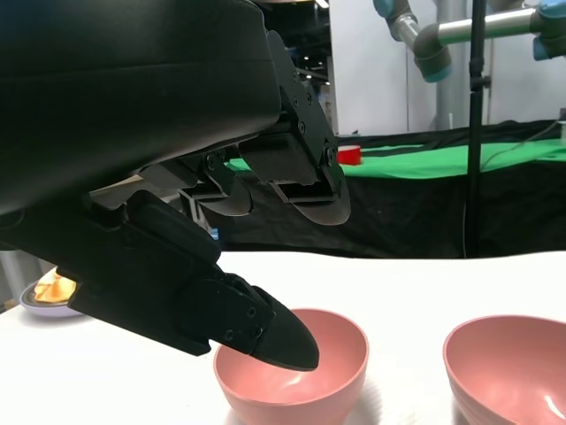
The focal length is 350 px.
Query: Work out how far point (77, 261) is from the camera's viewpoint.
[A] 2.7 cm
[B] 8.0 cm
[C] 4.6 cm
Result: [B] 8.0 cm
Query: State how much farther from the camera point (439, 105) is than point (524, 261).
[A] 272.5 cm
[B] 124.9 cm
Result: [B] 124.9 cm
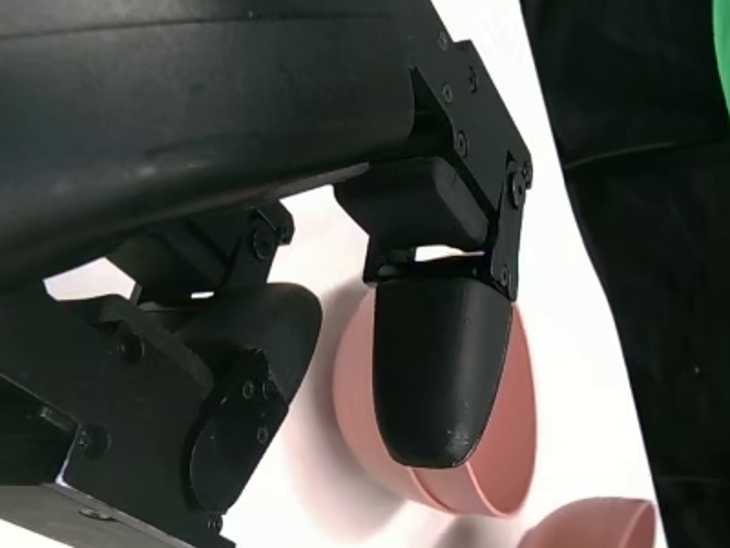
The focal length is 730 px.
Query: Work out how far point (604, 539) is from the camera's viewpoint.
[A] 127.2 cm
[B] 63.9 cm
[C] 32.1 cm
[D] 16.1 cm
Result: [C] 32.1 cm
Query: State how much farther from the camera point (612, 190) is than point (504, 57).
[A] 36.3 cm
[B] 54.9 cm
Result: [A] 36.3 cm
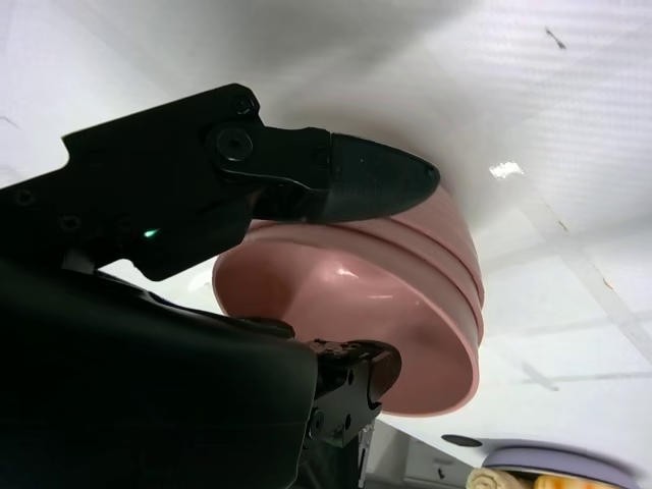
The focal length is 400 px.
Query: Work out how far point (480, 132) is from the camera's viewpoint.
[A] 18.3 cm
[B] 37.0 cm
[C] 26.0 cm
Result: [A] 18.3 cm
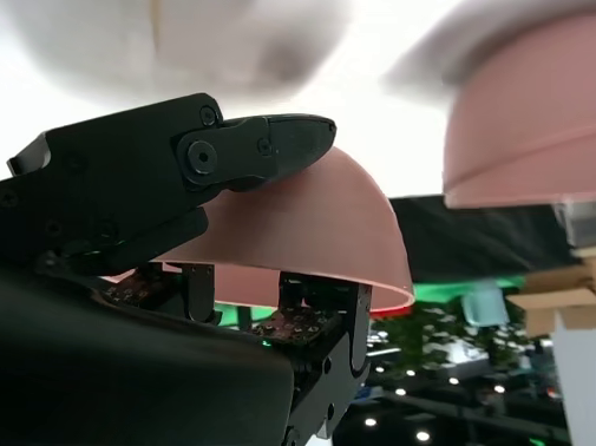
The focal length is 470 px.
Query: Work out how far point (399, 77) is from the camera's viewpoint.
[A] 42.2 cm
[B] 15.3 cm
[C] 25.4 cm
Result: [C] 25.4 cm
